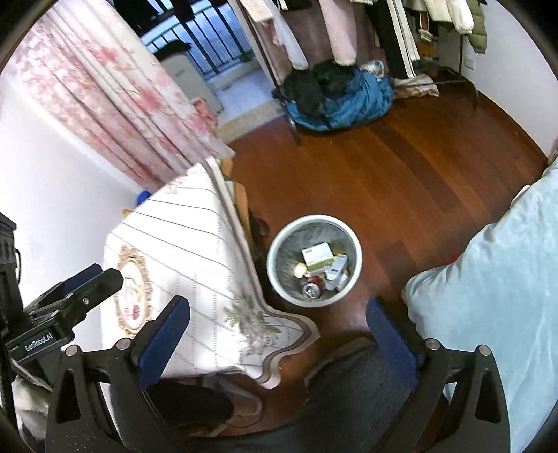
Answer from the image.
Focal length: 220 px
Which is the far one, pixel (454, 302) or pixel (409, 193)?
Pixel (409, 193)
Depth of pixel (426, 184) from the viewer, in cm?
76.9 cm
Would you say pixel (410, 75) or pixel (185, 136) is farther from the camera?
Pixel (185, 136)
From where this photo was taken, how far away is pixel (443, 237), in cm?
66.6 cm
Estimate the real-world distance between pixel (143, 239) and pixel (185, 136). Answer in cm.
76.8 cm
